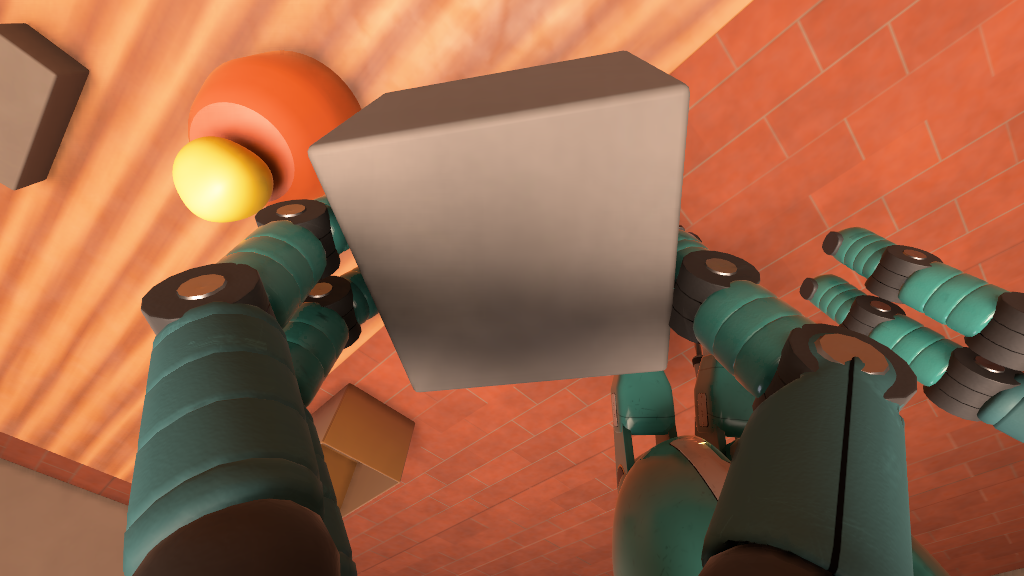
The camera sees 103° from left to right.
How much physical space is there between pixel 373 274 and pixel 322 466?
0.154 feet

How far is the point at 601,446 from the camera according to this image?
188.5 cm

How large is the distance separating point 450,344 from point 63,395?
72.9cm

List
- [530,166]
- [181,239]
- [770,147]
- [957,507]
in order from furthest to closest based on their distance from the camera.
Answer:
[957,507] → [770,147] → [181,239] → [530,166]

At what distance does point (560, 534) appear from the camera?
235.4cm

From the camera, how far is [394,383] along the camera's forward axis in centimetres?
167.4

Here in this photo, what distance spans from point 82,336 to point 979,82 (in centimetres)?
186.0

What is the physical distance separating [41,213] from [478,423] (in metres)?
1.59

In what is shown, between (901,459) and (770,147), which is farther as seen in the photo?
(770,147)

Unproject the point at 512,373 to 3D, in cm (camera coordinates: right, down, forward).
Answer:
(0.0, 2.6, 12.5)

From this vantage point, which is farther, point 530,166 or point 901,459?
point 530,166

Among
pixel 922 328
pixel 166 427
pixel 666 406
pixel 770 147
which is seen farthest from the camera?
pixel 770 147

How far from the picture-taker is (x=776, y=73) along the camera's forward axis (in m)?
1.02

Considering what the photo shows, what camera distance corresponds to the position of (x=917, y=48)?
0.99m

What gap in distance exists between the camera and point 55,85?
0.31m

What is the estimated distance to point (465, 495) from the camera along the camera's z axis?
213.9 cm

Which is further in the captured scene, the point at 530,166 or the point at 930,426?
the point at 930,426

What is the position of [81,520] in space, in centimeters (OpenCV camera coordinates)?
(-221.2, 119.5, 209.7)

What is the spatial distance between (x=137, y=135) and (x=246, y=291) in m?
0.42

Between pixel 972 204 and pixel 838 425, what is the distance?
1.76m

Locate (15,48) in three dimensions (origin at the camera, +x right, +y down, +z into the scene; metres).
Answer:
(-0.353, -0.170, 0.290)

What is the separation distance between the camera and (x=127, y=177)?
37.3 centimetres

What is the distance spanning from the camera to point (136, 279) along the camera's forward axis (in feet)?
1.43
